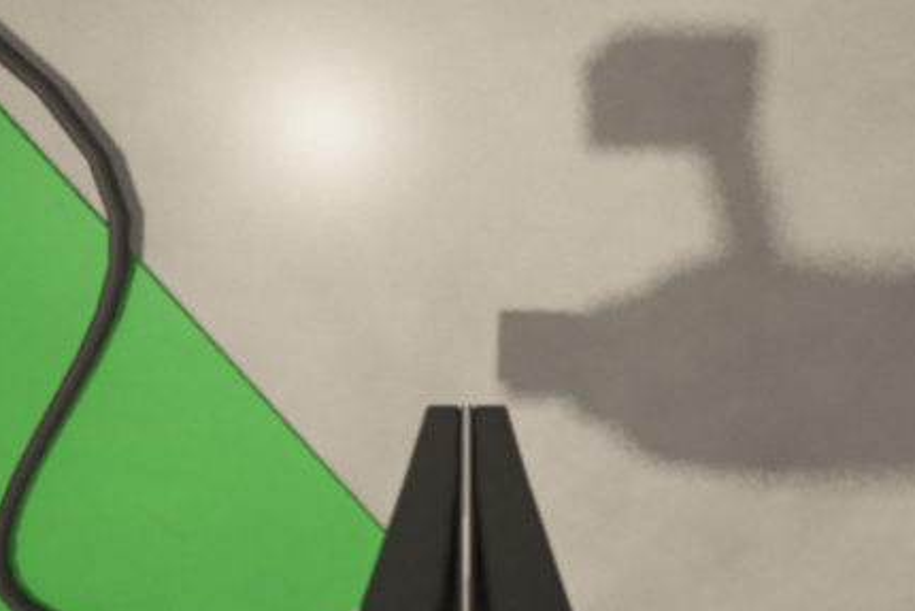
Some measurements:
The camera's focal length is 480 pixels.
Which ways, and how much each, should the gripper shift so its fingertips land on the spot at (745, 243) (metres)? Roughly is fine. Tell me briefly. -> 0.08 m to the right, 0.03 m up and 0.05 m forward, relative to the hand.
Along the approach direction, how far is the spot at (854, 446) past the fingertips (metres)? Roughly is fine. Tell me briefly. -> Around 0.04 m forward.
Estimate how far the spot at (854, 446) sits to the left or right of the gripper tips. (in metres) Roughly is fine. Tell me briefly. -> 0.12 m to the right to line up with the spot at (854, 446).
